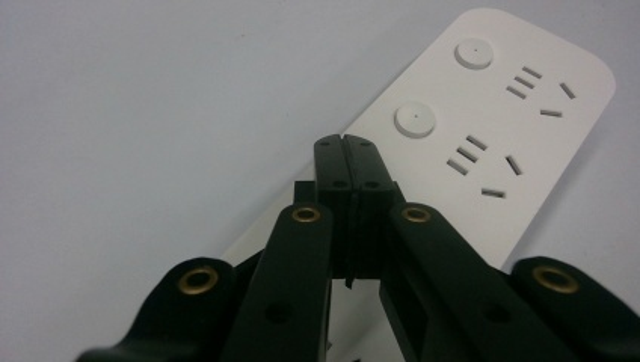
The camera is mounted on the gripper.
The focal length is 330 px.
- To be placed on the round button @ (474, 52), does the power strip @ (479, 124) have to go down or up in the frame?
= up
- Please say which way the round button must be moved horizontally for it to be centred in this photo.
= left
